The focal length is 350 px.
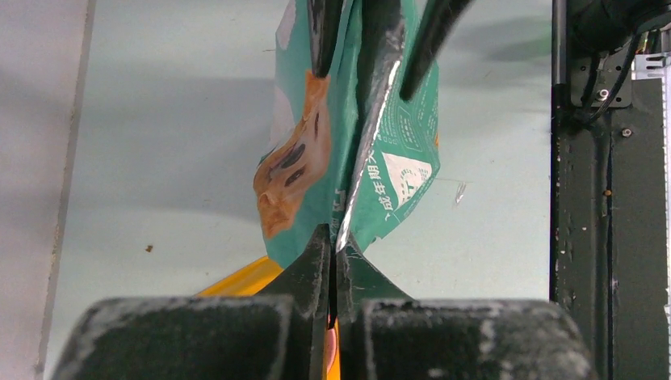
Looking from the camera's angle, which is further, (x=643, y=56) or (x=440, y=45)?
(x=643, y=56)

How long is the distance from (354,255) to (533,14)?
1.675 ft

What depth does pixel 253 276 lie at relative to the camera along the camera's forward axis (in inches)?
18.42

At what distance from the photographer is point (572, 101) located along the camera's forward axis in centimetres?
43.1

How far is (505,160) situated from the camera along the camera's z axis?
0.448 metres

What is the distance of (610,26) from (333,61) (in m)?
0.421

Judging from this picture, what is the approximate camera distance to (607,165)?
1.389 ft

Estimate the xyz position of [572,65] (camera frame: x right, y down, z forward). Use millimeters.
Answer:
(303, -158, 436)

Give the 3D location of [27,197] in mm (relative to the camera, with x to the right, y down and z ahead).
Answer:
(-453, 11, 511)

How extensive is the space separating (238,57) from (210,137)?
0.129 metres

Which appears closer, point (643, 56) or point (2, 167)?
point (643, 56)

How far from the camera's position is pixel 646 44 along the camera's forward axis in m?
0.435

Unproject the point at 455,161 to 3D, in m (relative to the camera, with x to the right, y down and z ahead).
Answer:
(0.160, -0.038, 0.459)

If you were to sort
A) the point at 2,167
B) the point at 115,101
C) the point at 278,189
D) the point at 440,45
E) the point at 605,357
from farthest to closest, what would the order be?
1. the point at 115,101
2. the point at 2,167
3. the point at 605,357
4. the point at 278,189
5. the point at 440,45

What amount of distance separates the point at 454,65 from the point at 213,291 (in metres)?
0.457

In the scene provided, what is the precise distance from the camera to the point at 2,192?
481 millimetres

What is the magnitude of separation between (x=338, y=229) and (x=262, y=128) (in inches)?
16.33

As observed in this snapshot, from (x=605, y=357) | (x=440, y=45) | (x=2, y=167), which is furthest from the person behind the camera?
(x=2, y=167)

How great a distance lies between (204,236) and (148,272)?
0.103 meters

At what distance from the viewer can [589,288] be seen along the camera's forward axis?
413 millimetres

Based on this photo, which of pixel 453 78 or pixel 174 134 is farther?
pixel 174 134

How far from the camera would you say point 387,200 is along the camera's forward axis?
186 millimetres

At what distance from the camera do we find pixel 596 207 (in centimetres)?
42.2
